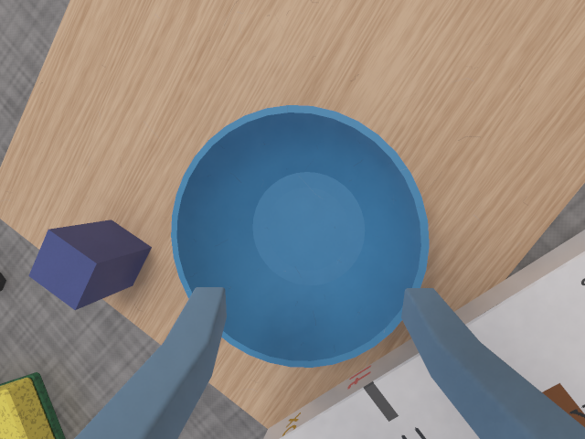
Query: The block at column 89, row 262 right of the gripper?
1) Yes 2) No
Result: 2
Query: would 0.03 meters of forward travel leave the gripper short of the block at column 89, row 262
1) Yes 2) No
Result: 1
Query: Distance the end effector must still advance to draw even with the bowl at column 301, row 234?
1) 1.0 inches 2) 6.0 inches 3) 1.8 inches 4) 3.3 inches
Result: 4
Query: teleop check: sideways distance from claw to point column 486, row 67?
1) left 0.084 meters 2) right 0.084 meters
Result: 2
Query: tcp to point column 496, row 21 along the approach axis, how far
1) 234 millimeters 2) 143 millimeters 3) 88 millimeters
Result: 3
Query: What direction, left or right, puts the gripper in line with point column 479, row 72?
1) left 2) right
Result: 2
